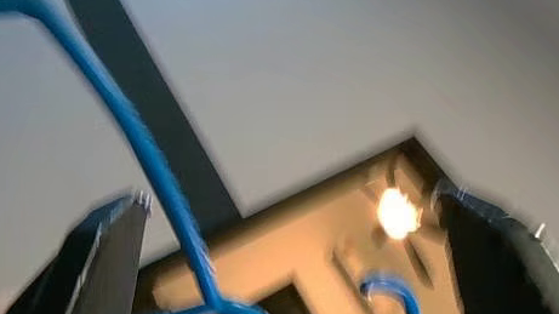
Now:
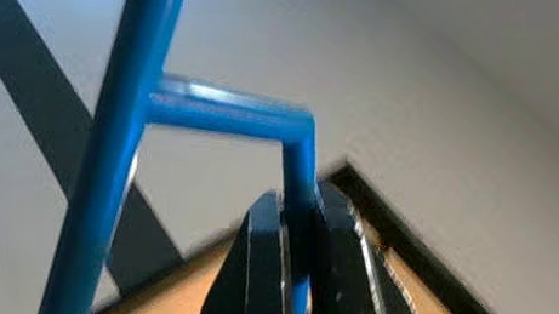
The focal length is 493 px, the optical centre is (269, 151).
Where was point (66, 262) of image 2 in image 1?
on the gripper
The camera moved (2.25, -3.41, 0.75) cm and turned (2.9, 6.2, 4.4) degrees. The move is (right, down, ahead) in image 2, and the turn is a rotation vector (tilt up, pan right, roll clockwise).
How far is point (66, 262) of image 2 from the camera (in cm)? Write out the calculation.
Match in image 1: it moves with the camera, so can't triangulate
Estimated depth ≈ 7.1 cm
